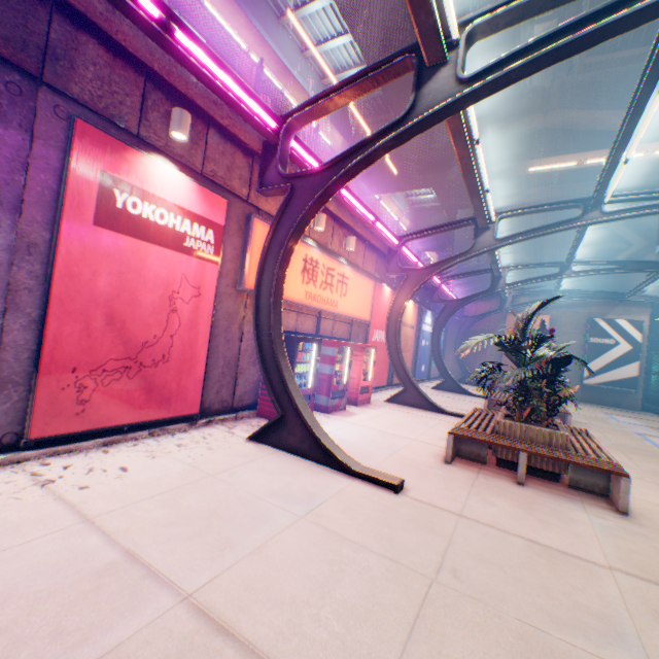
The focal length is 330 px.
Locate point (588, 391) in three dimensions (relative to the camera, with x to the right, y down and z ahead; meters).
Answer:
(17.16, 4.13, 21.83)

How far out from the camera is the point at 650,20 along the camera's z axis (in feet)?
12.8

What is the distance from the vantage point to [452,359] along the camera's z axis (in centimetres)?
2628

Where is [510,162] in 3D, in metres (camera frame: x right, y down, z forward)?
(9.52, -8.82, 17.36)

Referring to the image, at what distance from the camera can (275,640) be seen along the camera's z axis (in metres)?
2.22

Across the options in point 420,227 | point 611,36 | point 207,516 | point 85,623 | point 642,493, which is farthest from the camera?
point 420,227

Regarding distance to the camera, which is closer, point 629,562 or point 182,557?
point 182,557

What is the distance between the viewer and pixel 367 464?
565 centimetres

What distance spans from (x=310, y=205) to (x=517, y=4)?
3.87 m

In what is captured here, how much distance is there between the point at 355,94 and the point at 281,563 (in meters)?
6.91

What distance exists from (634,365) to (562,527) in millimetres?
22257

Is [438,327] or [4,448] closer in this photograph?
[4,448]

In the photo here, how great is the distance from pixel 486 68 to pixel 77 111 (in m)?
5.65

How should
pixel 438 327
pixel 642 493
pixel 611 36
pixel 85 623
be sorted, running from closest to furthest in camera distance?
1. pixel 85 623
2. pixel 611 36
3. pixel 642 493
4. pixel 438 327

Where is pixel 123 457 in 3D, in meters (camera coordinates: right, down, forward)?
(-2.97, 1.84, 4.74)

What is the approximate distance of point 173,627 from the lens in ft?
7.30

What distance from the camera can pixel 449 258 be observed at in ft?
38.0

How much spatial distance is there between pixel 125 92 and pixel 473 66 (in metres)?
16.3

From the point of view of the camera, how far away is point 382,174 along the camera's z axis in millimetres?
21047

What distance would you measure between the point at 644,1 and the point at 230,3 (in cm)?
1380

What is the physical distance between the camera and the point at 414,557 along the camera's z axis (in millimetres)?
3295

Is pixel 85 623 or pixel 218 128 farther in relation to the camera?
pixel 218 128

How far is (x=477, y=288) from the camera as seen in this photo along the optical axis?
2581cm
